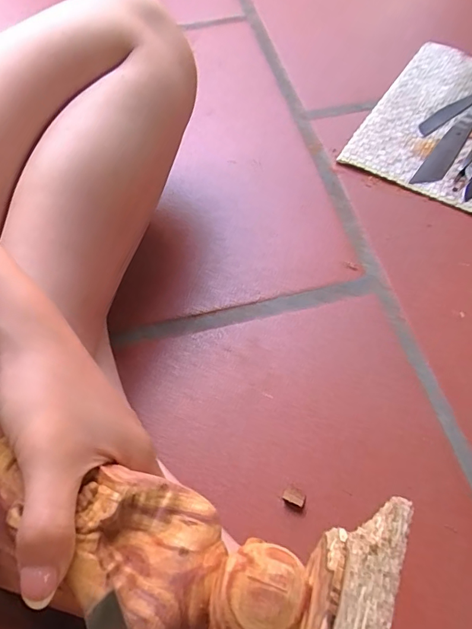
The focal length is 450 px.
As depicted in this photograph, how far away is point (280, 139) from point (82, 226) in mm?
328

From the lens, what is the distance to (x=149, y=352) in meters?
0.423

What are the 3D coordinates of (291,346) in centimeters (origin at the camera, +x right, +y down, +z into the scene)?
(5.2, 3.0, 41.9)

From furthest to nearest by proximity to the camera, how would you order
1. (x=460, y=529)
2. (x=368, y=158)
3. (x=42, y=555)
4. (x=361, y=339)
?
(x=368, y=158), (x=361, y=339), (x=460, y=529), (x=42, y=555)

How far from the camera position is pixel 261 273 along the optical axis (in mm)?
466

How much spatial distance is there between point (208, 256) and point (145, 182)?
5.23 inches

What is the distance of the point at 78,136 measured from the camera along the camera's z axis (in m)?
0.332

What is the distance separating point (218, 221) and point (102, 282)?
193 mm

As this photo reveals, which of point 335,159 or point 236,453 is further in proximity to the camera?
point 335,159

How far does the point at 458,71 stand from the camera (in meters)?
0.684

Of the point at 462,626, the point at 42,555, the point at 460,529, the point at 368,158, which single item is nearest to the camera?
the point at 42,555

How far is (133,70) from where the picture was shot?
36.0cm

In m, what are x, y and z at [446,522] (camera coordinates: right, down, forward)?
(0.162, 0.160, 0.339)

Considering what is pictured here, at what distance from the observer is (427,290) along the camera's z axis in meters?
0.456

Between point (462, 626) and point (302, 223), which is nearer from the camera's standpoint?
point (462, 626)

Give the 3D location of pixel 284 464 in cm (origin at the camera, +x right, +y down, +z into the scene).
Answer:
(3.9, 12.1, 36.0)

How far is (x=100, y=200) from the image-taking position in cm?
33.3

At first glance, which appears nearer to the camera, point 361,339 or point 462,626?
point 462,626

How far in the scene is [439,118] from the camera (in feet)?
1.997

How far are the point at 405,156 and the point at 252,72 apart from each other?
261 millimetres

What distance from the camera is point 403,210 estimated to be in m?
0.515

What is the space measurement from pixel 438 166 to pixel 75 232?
1.426 feet

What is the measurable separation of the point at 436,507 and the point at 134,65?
0.415m
